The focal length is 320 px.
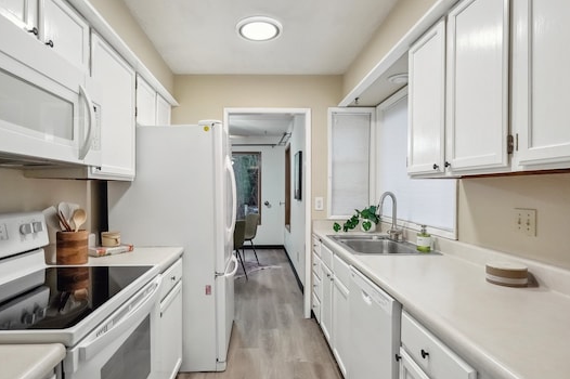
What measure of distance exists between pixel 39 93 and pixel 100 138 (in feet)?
1.45

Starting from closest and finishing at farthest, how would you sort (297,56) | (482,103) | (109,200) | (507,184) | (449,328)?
(449,328) < (482,103) < (507,184) < (109,200) < (297,56)

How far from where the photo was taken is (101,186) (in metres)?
2.24

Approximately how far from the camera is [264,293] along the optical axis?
154 inches

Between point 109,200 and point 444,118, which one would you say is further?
point 109,200

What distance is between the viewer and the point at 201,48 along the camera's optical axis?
103 inches

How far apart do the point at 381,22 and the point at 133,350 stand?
247cm

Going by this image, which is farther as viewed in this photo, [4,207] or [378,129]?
[378,129]

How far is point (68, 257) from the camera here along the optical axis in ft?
5.12

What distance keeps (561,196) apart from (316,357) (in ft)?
6.24

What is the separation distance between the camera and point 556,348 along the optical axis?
80 centimetres

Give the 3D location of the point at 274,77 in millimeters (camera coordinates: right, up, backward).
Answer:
(-112, 1131, -3242)

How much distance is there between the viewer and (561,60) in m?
0.94

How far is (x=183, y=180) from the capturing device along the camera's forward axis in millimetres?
2137

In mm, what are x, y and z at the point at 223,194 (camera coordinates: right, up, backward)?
(-426, -35, -2174)

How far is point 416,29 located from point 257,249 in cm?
578

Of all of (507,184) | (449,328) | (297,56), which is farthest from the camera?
(297,56)

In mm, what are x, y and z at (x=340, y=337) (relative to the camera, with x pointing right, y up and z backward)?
(367, -986, -2130)

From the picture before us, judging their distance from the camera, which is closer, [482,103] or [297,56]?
[482,103]

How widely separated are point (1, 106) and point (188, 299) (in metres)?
1.63

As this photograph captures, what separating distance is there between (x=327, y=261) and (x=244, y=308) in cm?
138

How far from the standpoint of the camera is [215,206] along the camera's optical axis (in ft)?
7.09

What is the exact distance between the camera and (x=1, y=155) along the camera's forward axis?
0.93 metres
